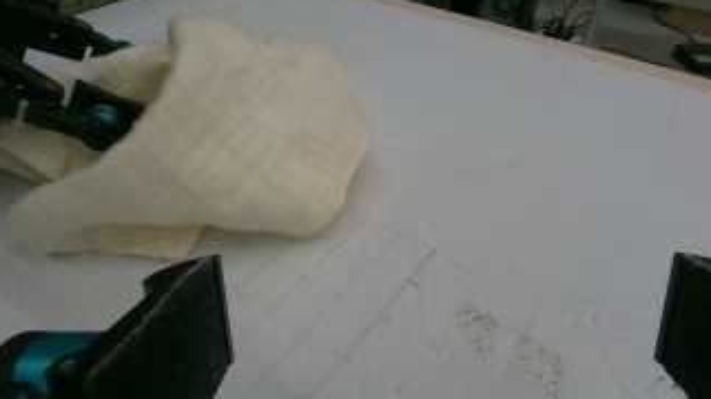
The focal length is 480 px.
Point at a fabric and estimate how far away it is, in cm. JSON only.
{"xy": [238, 158], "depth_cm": 20.1}
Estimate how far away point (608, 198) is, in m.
0.261
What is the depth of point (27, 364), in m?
0.066
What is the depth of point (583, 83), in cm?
35.5
